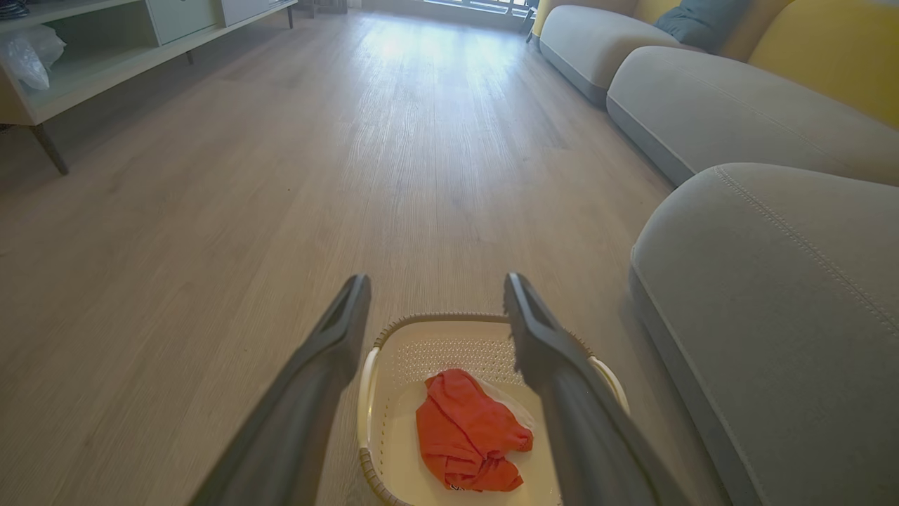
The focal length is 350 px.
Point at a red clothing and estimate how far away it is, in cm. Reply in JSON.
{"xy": [469, 429], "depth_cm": 45.6}
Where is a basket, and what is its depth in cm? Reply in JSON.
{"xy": [429, 343], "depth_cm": 50.0}
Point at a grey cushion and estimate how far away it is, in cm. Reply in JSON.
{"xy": [766, 264], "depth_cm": 42.2}
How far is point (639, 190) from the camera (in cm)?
118.1
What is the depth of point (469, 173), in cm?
108.4
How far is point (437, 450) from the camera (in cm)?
44.4
